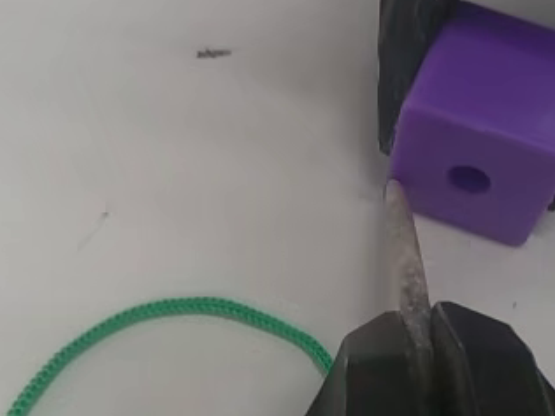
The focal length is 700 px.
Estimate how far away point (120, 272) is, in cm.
13.0
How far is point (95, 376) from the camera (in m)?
0.119
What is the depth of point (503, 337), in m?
0.080
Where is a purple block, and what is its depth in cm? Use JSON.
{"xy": [492, 111], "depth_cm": 12.4}
